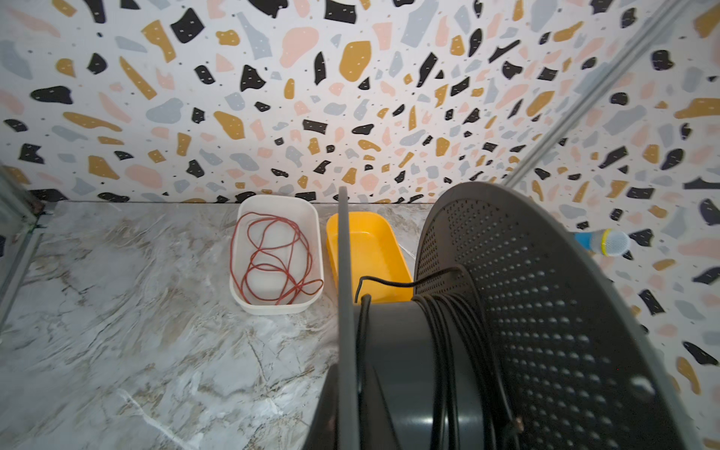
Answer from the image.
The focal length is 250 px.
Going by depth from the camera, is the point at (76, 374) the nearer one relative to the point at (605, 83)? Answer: yes
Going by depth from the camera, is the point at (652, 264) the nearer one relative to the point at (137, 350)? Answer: no
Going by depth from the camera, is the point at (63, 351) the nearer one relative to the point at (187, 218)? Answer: yes
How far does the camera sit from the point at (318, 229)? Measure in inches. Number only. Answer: 21.3
